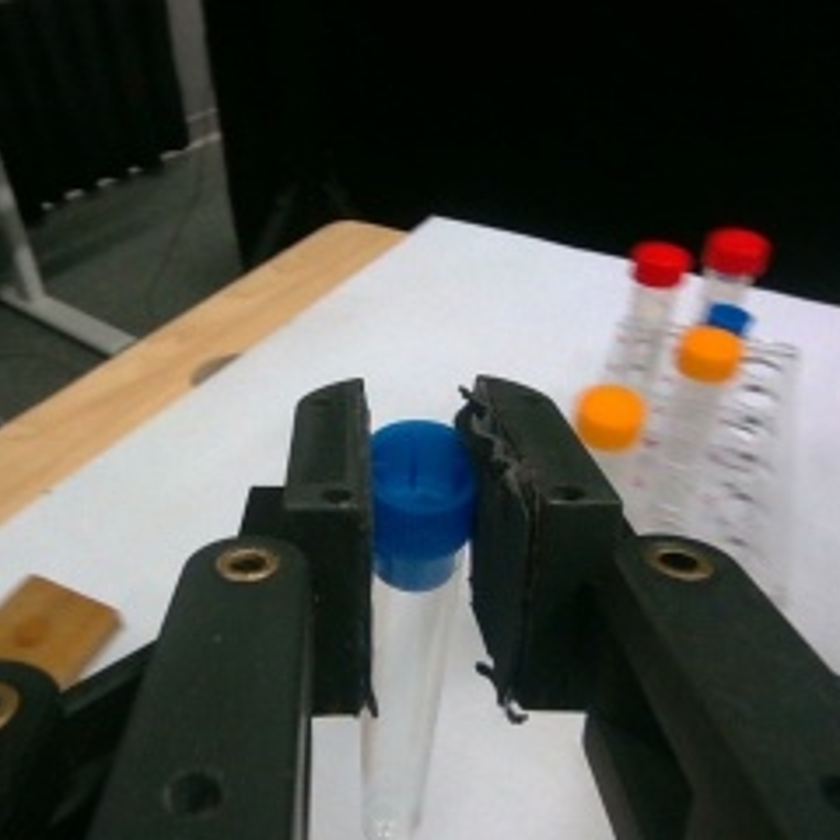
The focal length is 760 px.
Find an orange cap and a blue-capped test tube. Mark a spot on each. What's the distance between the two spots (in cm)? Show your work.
Orange cap: pixel (610, 407), depth ≈ 23.4 cm
Blue-capped test tube: pixel (421, 463), depth ≈ 9.3 cm
Gap in the image plane ≈ 7.3 cm
Depth gap = 23.4 − 9.3 = 14.1 cm
Total distance = √(gap in the image plane² + depth gap²) = √(7.3² + 14.1²) = 15.9 cm
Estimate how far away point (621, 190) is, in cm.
99.9
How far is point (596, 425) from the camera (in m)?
0.232
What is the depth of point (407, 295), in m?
0.538
